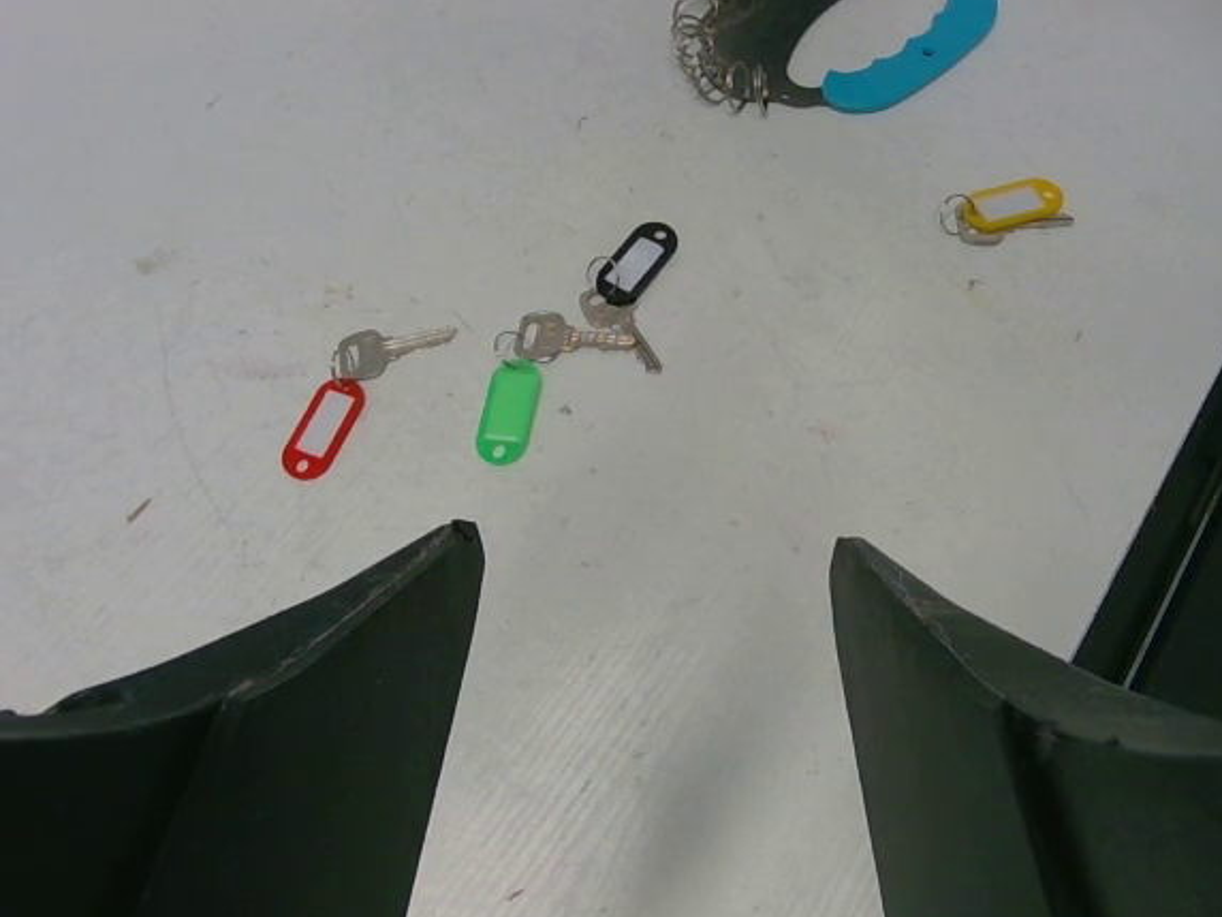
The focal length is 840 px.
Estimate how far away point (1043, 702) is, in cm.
7.7
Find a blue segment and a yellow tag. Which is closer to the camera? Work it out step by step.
Blue segment: at (962, 26), depth ≈ 43.3 cm
Yellow tag: at (994, 210), depth ≈ 38.8 cm
Depths: 38.8 < 43.3
Closer to the camera: yellow tag
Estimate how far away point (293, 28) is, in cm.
45.9
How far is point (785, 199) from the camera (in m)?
0.398
